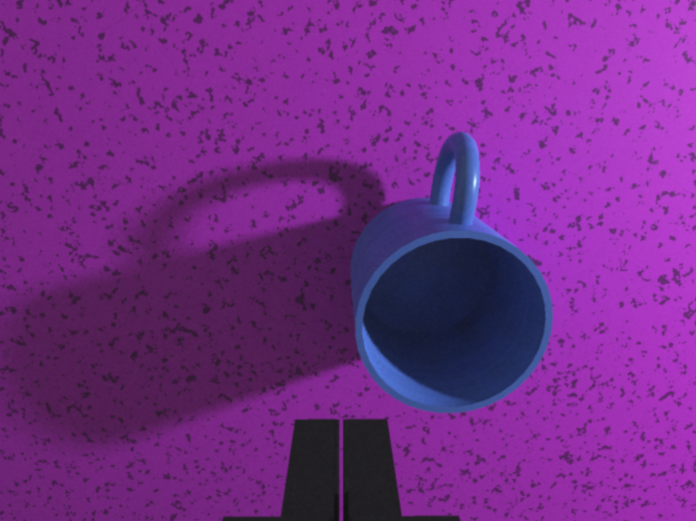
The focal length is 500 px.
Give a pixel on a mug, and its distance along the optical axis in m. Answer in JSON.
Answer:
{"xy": [447, 297], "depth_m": 0.289}

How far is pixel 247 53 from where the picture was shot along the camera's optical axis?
0.834 ft

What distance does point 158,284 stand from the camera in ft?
0.94

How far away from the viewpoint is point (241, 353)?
11.83 inches

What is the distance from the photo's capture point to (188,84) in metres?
0.26

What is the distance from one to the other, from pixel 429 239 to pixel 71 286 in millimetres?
211

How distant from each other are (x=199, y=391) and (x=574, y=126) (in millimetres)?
263

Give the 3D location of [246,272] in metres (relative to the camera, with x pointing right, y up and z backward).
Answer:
(-0.058, -0.007, -0.286)

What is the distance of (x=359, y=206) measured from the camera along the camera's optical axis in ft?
0.91

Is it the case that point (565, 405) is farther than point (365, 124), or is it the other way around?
point (565, 405)

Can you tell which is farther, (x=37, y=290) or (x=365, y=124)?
(x=37, y=290)

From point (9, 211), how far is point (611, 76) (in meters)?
0.33

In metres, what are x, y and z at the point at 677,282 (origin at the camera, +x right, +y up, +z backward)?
(0.191, -0.013, -0.293)

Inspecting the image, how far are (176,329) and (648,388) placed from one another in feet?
0.95

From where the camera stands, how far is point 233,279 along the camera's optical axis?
287 mm

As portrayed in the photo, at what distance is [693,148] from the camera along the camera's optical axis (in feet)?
0.89

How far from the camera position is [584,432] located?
12.62 inches
